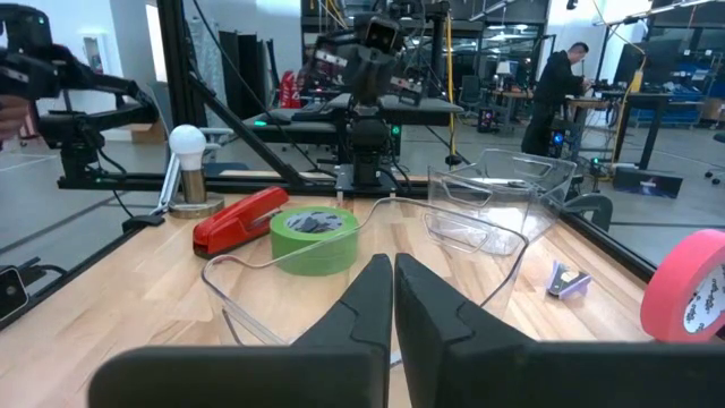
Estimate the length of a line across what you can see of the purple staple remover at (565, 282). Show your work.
Actual size: about 5.0 cm
Edge pixels: (550, 276), (586, 291)
Size in pixels = sqrt((586 - 550)^2 + (291 - 276)^2) = 39 px
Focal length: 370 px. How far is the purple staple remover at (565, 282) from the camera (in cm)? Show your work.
Distance from the camera = focal length * actual size / size in pixels = 370 * 5.0 / 39 = 47.4 cm
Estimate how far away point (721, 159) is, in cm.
477.5
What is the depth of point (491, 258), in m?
0.53
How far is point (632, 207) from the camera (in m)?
3.31
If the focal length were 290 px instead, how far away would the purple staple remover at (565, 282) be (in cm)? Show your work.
Distance from the camera = focal length * actual size / size in pixels = 290 * 5.0 / 39 = 37.2 cm
